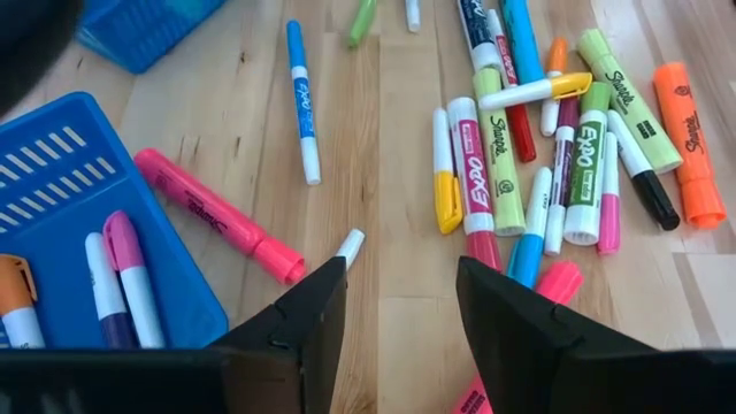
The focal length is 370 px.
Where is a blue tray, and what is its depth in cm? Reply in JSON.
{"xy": [69, 219], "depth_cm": 21.8}
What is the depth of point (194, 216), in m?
0.223
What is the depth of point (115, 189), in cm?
22.7
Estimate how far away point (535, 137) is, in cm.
25.3
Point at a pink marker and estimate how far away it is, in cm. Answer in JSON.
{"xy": [219, 216], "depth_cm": 20.7}
